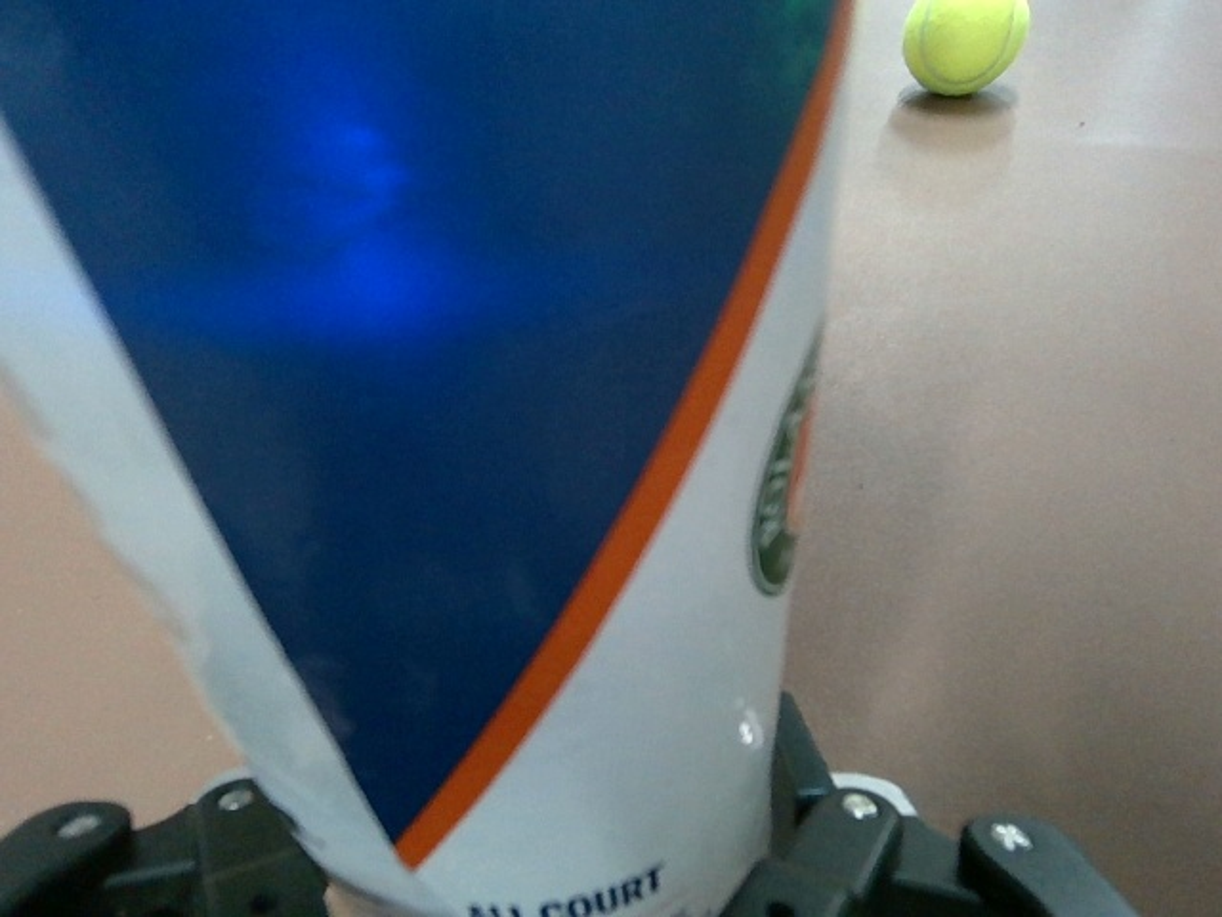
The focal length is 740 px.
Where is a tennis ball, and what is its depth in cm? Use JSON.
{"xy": [961, 42], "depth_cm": 41.8}
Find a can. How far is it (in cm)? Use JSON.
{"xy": [413, 316], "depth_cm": 5.6}
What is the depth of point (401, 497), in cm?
6.1
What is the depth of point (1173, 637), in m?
0.182
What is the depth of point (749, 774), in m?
0.103
